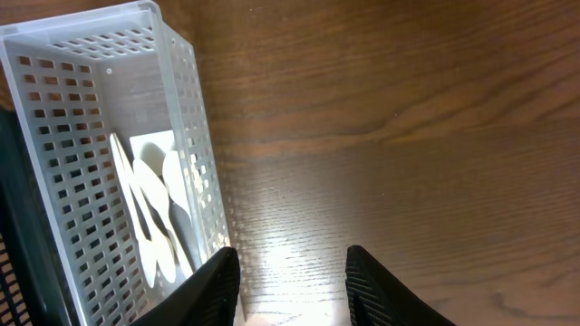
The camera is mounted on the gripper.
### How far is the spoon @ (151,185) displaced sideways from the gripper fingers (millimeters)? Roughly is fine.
Around 141 millimetres to the left.

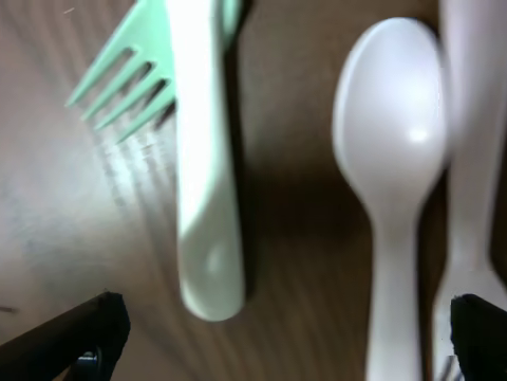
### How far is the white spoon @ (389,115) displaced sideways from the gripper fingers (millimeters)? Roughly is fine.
Around 32 millimetres to the right.

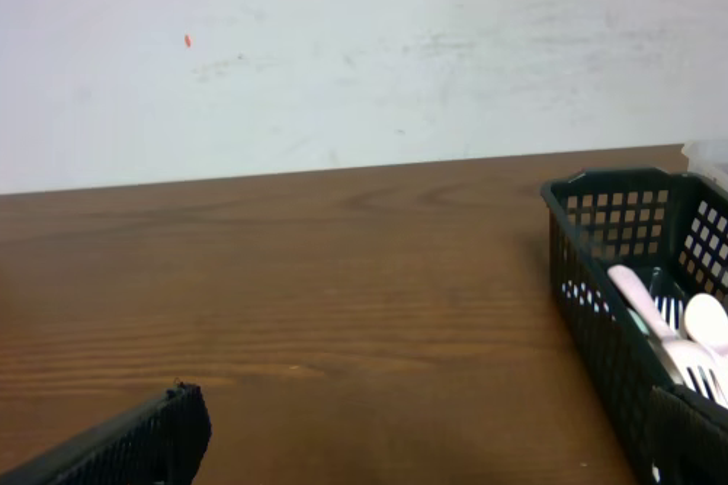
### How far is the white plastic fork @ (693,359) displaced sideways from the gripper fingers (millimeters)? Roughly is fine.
Around 158 millimetres to the right.

